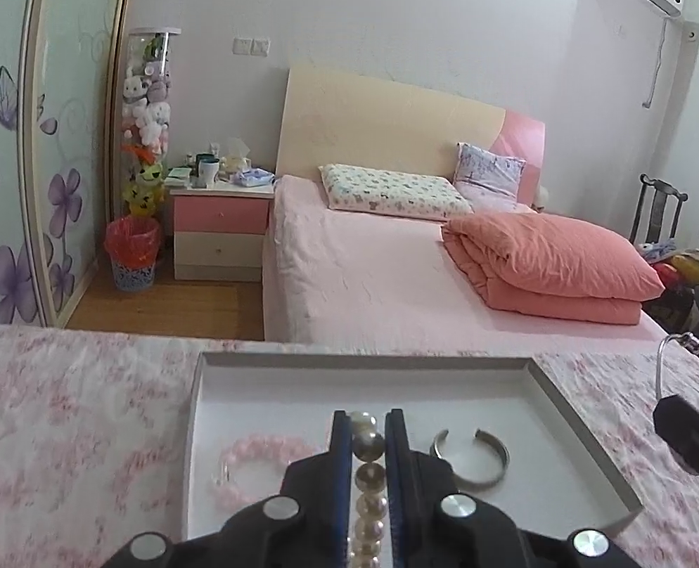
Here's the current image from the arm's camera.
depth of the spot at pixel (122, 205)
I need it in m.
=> About 2.011 metres
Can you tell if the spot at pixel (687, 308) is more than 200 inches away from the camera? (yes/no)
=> No
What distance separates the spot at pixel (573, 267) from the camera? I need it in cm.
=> About 121.4 centimetres
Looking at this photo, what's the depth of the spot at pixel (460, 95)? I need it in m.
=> About 2.174 metres
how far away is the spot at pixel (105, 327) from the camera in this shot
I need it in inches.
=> About 61.3 inches
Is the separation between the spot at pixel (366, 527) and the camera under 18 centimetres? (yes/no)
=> Yes
